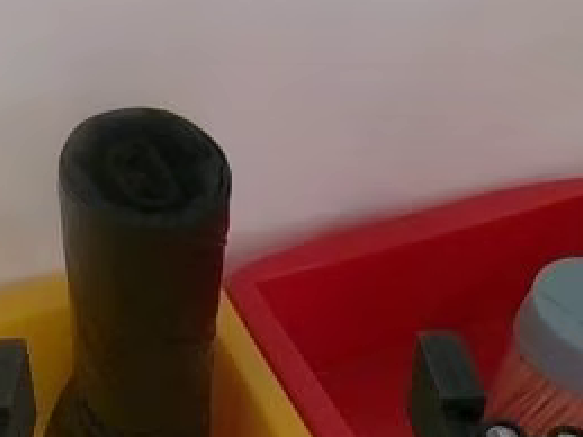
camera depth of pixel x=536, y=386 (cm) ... 32.5
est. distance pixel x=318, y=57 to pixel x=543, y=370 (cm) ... 13.5
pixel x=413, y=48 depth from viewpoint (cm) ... 32.9
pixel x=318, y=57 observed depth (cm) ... 31.3
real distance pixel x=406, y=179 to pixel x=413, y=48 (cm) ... 6.3
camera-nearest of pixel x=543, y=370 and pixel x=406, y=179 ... pixel x=543, y=370
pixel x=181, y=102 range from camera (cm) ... 29.9
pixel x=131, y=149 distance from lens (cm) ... 22.4
